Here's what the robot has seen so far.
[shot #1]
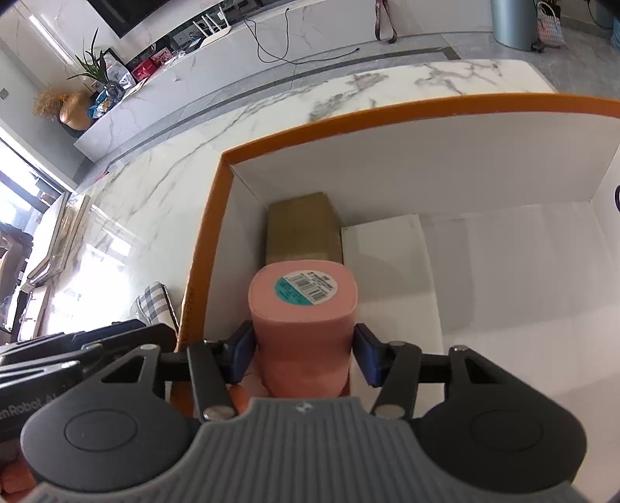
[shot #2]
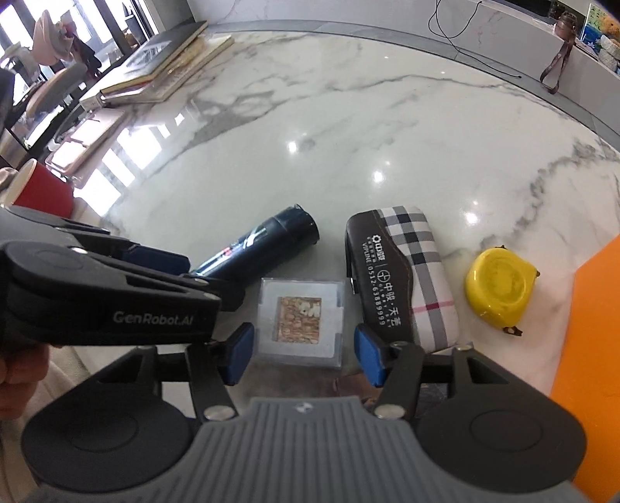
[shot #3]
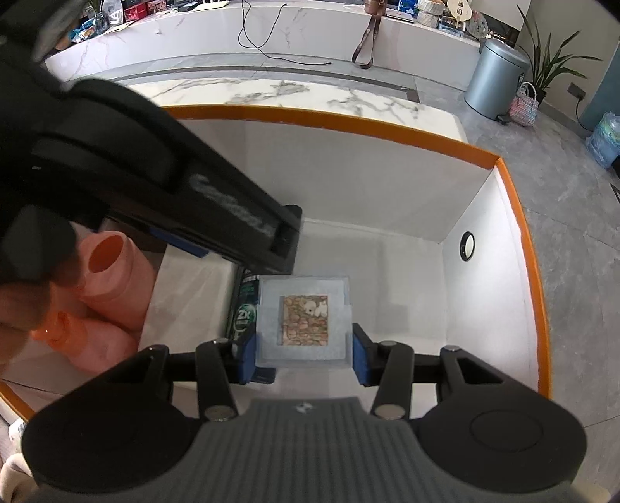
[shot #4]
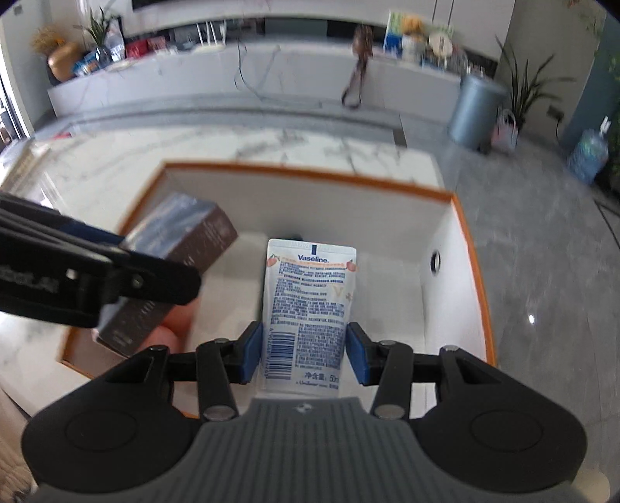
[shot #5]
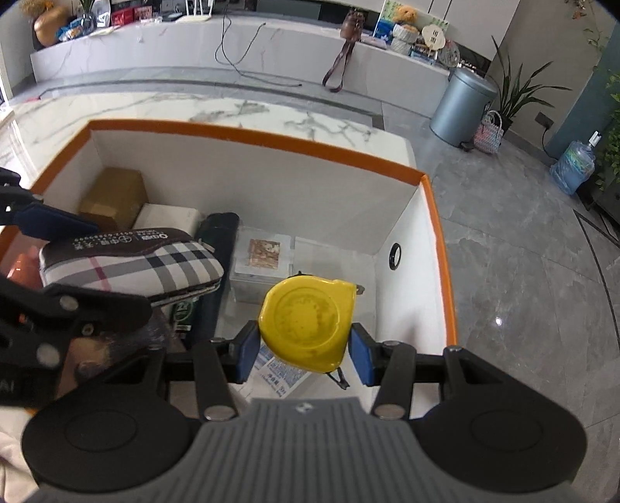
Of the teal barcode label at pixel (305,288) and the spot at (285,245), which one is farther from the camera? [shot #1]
the spot at (285,245)

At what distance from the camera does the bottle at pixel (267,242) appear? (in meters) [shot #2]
about 0.188 m

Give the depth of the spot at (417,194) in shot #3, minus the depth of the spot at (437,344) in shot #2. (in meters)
0.051 m

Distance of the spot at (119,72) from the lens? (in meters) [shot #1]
about 1.457 m

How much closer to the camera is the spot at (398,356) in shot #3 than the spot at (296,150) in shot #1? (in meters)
0.076 m

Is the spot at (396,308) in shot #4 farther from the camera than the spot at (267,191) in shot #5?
yes

